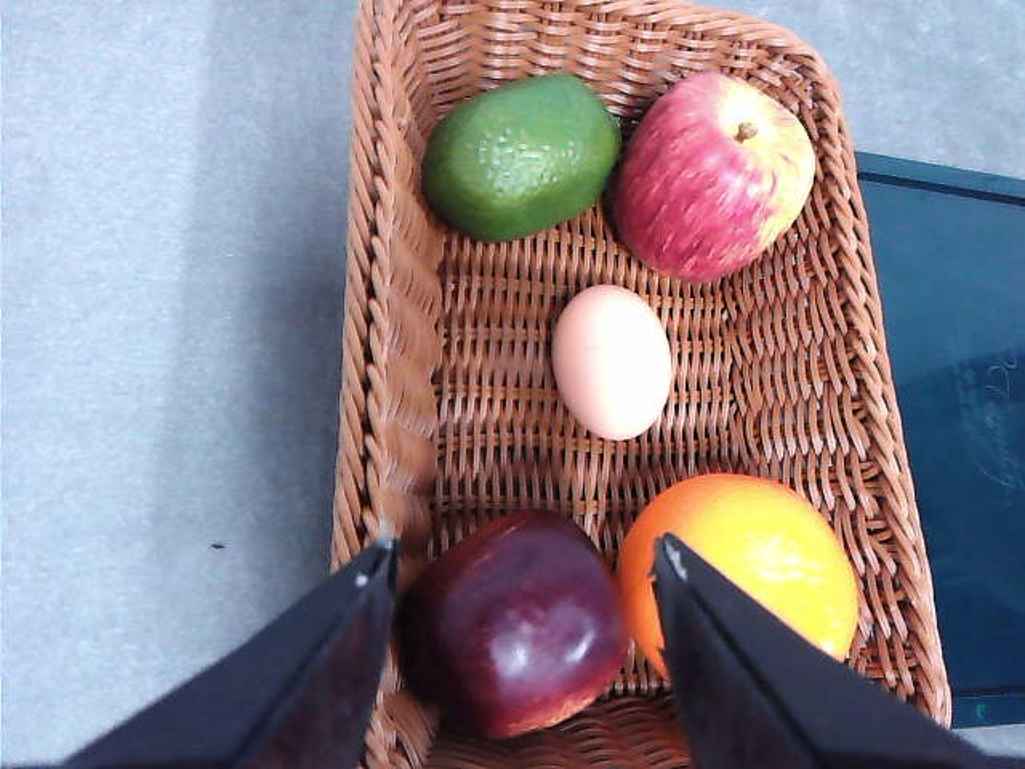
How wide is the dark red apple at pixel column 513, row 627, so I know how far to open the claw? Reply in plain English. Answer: The physical width of the dark red apple at pixel column 513, row 627 comes out to 6.7 cm.
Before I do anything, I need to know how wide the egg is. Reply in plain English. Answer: Side to side, the width of the egg is about 4.3 cm.
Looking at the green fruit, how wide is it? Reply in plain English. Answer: Width-wise, the green fruit comes in at 5.3 cm.
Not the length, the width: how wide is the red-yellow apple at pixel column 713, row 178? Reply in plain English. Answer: Side to side, the width of the red-yellow apple at pixel column 713, row 178 is about 6.7 cm.
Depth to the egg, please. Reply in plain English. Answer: Relative to the camera, the egg sits at a depth of 25.7 cm.
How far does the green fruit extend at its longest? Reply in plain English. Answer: Along its longest axis, the green fruit measures 7.7 cm.
